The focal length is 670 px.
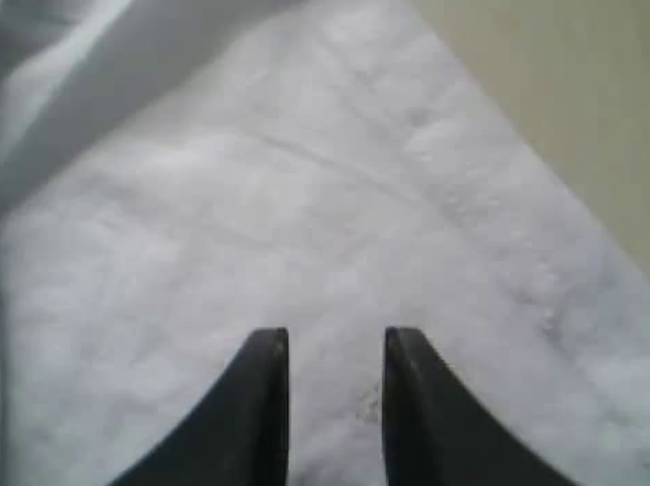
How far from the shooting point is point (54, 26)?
0.165 meters

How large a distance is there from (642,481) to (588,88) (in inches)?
3.13

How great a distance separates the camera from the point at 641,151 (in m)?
0.142

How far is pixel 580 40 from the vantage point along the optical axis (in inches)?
5.89

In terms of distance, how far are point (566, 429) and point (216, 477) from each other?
81 millimetres

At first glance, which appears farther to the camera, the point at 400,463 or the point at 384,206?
the point at 384,206

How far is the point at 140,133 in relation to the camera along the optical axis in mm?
161

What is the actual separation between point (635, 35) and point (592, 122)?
2.3 cm

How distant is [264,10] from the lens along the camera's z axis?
6.50 inches

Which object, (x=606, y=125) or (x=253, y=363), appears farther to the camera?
(x=606, y=125)

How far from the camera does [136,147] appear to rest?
160mm

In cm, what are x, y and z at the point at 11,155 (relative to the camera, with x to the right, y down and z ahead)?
(-7.2, -2.0, 15.7)

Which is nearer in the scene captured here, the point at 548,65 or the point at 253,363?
the point at 253,363

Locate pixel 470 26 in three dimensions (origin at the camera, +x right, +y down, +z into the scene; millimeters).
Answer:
(34, -50, 155)

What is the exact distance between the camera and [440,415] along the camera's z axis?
0.088 metres

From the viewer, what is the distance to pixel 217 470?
0.076 m

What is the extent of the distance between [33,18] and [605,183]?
0.460 feet
